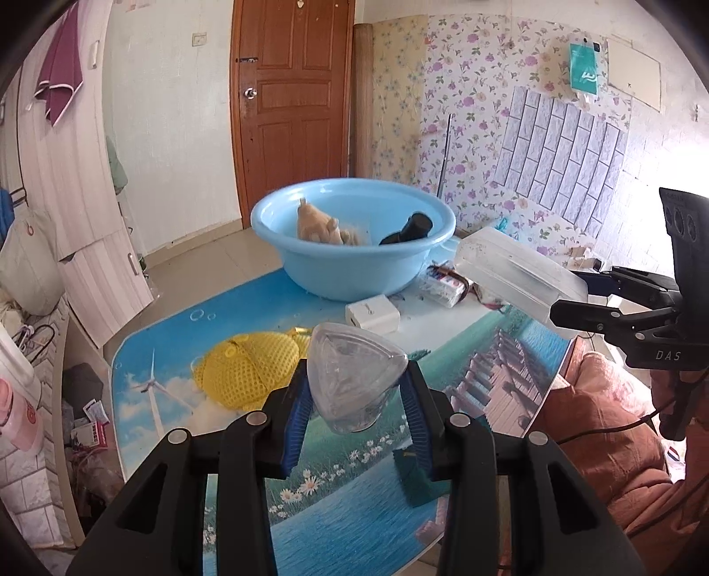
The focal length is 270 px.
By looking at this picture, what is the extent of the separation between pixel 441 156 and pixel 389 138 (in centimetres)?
42.8

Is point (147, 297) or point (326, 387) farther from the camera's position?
point (147, 297)

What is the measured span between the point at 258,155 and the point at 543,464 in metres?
1.800

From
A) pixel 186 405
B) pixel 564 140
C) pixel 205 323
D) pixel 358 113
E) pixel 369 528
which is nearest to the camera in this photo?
pixel 369 528

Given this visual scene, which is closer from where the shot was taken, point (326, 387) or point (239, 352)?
point (326, 387)

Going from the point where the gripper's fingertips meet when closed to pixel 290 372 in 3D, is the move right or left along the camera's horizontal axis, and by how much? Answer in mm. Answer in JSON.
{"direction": "left", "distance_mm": 46}

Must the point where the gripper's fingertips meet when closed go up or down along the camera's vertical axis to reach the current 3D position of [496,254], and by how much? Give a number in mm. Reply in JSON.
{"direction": "up", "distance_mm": 65}

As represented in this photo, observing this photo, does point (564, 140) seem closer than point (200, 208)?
Yes

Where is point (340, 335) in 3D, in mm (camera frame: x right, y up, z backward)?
(-7, -17, -120)

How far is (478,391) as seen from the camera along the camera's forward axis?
0.226m

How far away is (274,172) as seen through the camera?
5.228ft

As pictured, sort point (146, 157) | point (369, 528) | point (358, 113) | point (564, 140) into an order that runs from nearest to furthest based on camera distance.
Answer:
point (369, 528) < point (564, 140) < point (146, 157) < point (358, 113)

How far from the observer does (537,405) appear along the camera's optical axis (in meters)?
0.207

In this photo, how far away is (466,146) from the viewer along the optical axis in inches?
50.72

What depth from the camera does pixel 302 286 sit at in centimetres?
31.8

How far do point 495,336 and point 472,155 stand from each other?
1.409m

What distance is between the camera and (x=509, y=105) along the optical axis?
0.971m

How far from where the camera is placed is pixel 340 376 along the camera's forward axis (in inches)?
4.18

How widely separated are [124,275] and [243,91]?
1184mm

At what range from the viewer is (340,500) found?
15.2cm

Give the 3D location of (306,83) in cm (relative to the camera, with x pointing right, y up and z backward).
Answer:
(-32.0, 137.4, -134.1)

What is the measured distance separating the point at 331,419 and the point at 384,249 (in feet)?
0.540

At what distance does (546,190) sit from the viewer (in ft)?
3.483

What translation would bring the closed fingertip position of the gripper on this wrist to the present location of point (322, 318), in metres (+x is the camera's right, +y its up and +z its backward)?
(-0.037, 0.011, -0.169)

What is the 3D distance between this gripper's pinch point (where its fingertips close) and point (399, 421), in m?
0.106

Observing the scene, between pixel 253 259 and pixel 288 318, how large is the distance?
3.970ft

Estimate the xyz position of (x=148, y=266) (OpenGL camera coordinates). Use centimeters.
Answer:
(-125.1, 18.1, -128.7)
